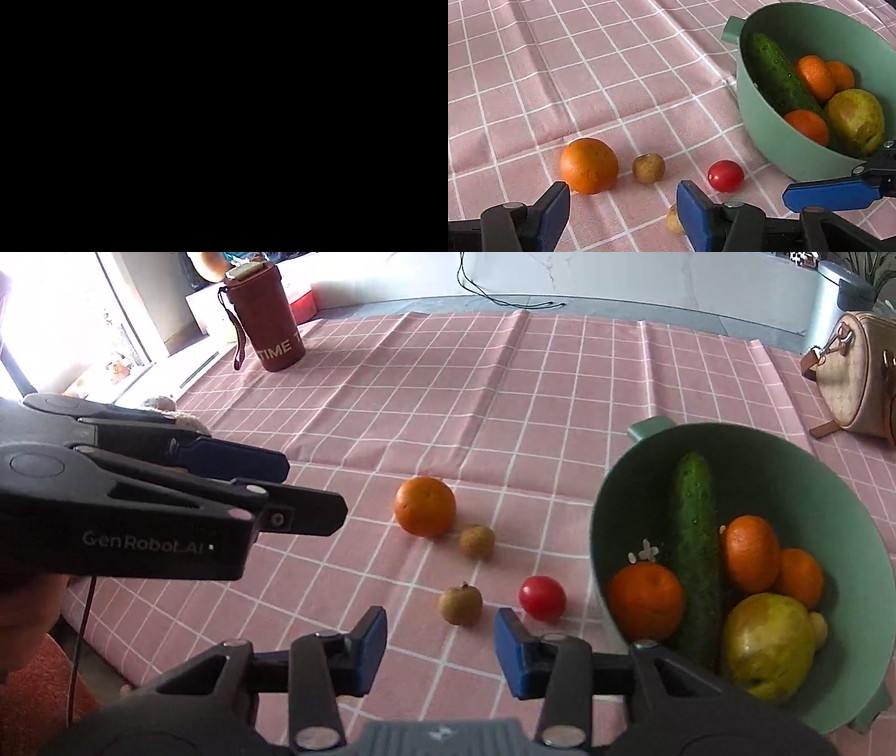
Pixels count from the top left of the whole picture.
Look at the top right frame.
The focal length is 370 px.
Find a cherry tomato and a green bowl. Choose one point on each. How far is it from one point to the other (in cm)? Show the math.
Cherry tomato: pixel (725, 174), depth ≈ 27.0 cm
Green bowl: pixel (779, 140), depth ≈ 24.7 cm
Difference in the image plane ≈ 4.3 cm
Depth difference = 27.0 − 24.7 = 2.3 cm
Straight-line distance = √(difference in the image plane² + depth difference²) = √(4.3² + 2.3²) = 4.9 cm
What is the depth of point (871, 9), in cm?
48.9
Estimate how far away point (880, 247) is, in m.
0.064
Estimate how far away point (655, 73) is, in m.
0.368
